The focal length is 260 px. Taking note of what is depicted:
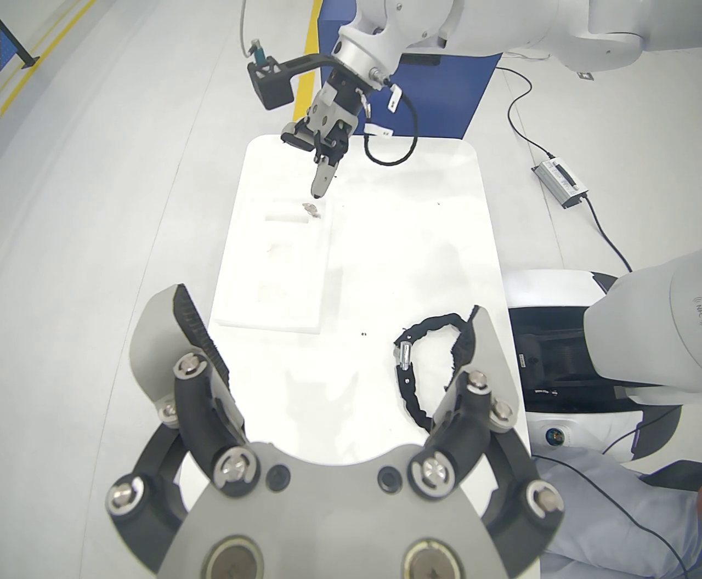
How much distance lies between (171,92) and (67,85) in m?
1.01

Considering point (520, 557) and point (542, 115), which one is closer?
point (520, 557)

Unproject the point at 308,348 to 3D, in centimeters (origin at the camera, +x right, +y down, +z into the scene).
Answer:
(-5.2, 10.3, 49.8)

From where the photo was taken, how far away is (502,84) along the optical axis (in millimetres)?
1689

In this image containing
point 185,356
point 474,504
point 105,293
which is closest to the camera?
point 185,356

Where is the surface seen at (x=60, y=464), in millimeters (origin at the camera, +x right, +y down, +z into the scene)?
(-1077, 666, 915)

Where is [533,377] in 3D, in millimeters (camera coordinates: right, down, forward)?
(611, 258, 788)

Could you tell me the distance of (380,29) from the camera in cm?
27.7

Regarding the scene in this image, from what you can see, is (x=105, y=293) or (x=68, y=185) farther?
(x=68, y=185)

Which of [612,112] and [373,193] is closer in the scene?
[373,193]

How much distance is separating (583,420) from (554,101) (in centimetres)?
206.3

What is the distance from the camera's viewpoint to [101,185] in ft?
4.58

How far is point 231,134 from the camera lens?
1.51 metres

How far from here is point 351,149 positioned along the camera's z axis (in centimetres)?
67.6

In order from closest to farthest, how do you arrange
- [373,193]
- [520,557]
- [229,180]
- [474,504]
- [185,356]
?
[520,557]
[185,356]
[474,504]
[373,193]
[229,180]

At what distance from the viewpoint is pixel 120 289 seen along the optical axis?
46.08 inches

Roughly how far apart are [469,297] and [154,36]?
3.08m

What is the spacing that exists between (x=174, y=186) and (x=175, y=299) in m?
1.62

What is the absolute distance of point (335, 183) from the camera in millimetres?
638

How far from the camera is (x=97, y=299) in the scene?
1.16 m

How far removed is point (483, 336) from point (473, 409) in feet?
0.11

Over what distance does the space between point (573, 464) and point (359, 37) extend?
0.84m

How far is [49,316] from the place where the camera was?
1.13m
